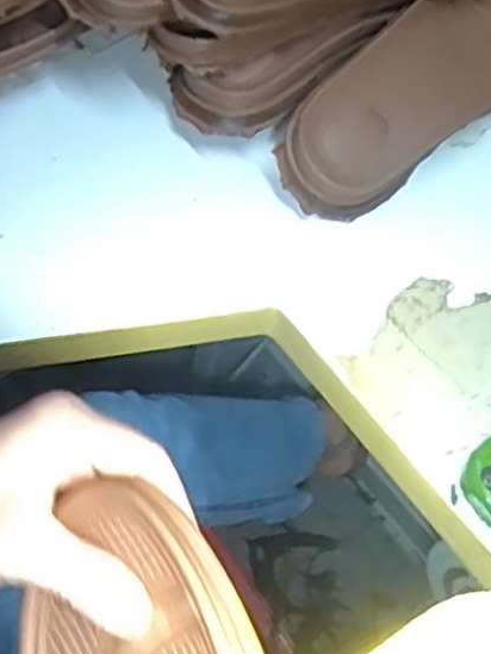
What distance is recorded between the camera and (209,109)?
511 mm

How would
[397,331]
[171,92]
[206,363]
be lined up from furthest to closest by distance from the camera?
[206,363] → [171,92] → [397,331]

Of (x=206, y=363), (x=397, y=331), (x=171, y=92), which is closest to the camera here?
(x=397, y=331)

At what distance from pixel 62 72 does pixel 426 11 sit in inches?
10.11

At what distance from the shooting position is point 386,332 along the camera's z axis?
47.0 cm

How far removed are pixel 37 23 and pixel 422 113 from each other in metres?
0.264

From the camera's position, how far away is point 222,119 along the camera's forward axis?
505mm

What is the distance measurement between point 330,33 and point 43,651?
42.4cm

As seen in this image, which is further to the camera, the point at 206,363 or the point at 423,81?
the point at 206,363

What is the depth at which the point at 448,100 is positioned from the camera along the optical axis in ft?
1.707

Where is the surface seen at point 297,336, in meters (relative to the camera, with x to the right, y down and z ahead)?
(0.032, 0.006, 0.479)

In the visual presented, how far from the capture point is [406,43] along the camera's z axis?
1.704ft

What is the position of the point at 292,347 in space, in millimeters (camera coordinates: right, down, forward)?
(29, 13, 486)

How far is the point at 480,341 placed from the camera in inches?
18.63

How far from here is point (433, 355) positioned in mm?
461

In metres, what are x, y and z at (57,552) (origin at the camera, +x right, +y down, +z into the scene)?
(-0.065, 0.078, 0.263)

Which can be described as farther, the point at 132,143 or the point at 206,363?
the point at 206,363

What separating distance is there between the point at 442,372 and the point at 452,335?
0.027 meters

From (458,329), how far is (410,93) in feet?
0.525

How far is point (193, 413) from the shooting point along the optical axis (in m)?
0.666

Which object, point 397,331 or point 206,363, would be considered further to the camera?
point 206,363

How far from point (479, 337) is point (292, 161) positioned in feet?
0.525

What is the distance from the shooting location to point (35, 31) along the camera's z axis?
505 mm
